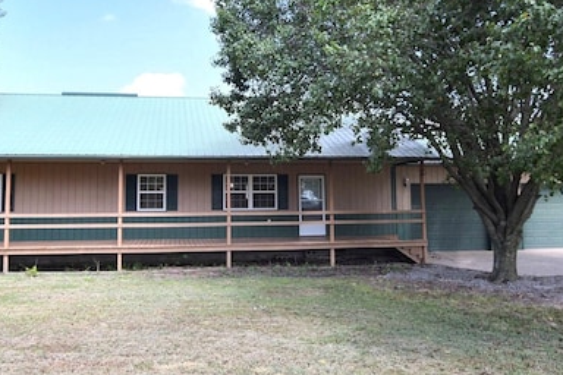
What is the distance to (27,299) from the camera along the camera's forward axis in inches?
343

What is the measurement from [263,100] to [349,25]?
3218mm

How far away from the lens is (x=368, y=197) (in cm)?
1488

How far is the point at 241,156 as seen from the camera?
1232 centimetres

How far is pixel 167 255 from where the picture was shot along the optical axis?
45.3 ft

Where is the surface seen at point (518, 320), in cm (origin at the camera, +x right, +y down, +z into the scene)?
(314, 175, 749)

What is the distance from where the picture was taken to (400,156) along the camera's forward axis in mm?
13186

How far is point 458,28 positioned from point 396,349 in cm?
467

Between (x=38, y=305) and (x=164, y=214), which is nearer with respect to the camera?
(x=38, y=305)

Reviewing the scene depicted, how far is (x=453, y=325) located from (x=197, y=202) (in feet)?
26.9

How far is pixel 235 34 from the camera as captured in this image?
35.2ft

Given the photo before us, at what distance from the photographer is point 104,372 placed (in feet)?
16.6

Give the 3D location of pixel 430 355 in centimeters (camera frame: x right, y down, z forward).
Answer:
(152, 171, 574)

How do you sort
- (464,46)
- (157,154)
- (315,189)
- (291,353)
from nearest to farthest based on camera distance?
(291,353) → (464,46) → (157,154) → (315,189)

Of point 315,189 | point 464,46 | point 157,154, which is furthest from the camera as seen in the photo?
point 315,189

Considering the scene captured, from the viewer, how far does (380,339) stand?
6.38m

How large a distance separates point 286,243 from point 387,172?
13.0 feet

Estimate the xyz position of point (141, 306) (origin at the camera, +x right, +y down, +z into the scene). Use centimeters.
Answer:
(-213, 180, 814)

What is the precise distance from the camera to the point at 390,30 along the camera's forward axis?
8042 millimetres

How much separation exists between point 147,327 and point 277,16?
637cm

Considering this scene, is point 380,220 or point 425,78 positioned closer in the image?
point 425,78

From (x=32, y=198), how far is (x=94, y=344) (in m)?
8.21

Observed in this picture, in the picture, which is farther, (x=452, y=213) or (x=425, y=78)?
(x=452, y=213)
